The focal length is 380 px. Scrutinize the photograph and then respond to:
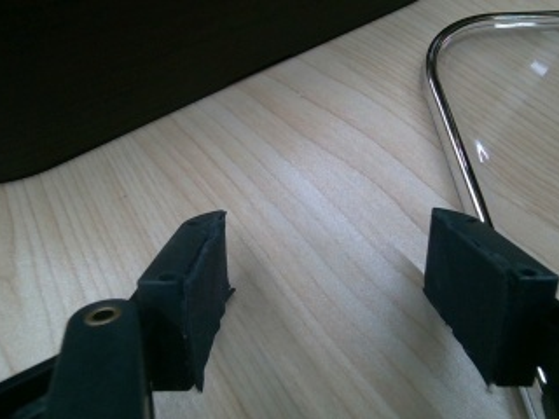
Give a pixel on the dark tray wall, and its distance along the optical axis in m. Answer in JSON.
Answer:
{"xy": [100, 70], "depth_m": 0.115}

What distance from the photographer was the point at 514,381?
6.8 centimetres

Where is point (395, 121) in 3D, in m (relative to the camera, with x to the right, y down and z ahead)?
(0.043, -0.032, 0.137)

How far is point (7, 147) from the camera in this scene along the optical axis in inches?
4.59

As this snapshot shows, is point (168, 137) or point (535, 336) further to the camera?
point (168, 137)

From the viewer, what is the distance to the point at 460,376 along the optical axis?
0.303 ft

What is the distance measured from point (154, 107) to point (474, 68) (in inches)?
4.94

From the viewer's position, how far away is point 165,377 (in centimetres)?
6.6

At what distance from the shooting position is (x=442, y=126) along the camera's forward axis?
0.438 feet

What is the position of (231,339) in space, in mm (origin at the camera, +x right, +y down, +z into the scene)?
(-13, 34, 100)

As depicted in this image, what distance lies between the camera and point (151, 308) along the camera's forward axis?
6.3cm

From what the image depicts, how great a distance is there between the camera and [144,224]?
0.389ft

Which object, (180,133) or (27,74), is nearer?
(27,74)

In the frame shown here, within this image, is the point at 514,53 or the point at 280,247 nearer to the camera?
the point at 280,247

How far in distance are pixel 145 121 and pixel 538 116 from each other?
0.471 feet

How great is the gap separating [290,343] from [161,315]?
45 mm

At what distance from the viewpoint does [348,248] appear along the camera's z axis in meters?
0.112

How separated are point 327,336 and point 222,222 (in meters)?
0.041
